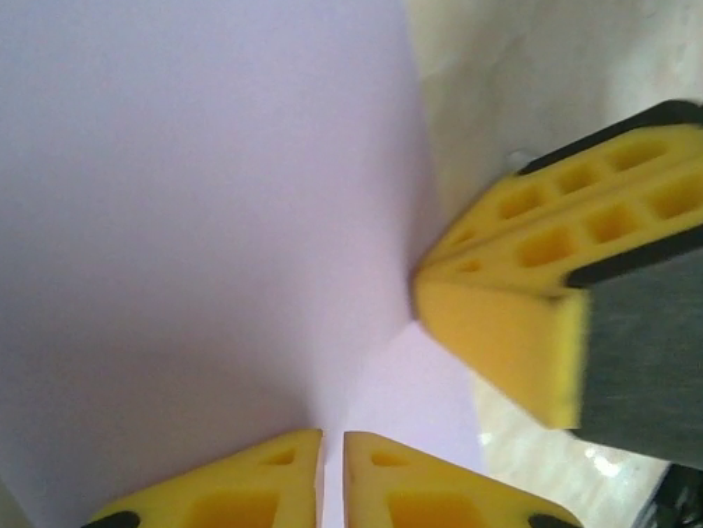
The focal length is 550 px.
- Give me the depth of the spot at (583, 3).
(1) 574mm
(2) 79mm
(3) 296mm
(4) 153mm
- (4)
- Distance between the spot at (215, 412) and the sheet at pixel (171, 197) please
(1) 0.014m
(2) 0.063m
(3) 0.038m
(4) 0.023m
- (3)
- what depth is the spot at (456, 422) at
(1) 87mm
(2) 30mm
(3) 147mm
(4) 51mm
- (3)
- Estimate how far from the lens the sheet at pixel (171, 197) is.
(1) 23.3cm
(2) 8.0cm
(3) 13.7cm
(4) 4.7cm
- (2)
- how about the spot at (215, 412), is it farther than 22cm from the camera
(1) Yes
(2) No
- (2)
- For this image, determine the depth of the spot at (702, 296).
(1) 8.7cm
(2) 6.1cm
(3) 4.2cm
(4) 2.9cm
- (1)
